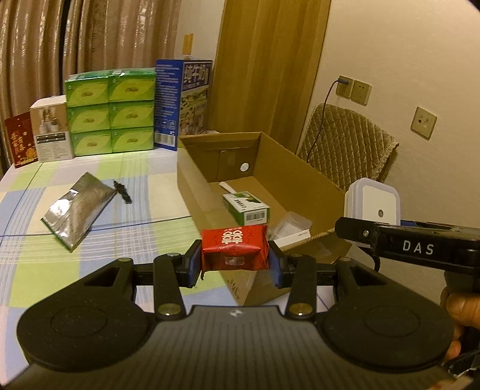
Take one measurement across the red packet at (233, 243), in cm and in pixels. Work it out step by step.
Physical size ~ 2.8 cm
Endpoints: (232, 227), (235, 269)
Apparent size = sqrt((235 - 232)**2 + (269 - 227)**2) = 42 px
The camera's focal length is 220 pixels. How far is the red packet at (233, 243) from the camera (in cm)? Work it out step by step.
Distance from the camera = focal length * physical size / apparent size = 220 * 2.8 / 42 = 14.7 cm
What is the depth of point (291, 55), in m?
0.808
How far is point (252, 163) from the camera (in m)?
0.585
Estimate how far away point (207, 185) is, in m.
0.318
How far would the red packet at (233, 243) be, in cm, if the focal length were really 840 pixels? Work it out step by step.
Distance from the camera = focal length * physical size / apparent size = 840 * 2.8 / 42 = 56.0 cm
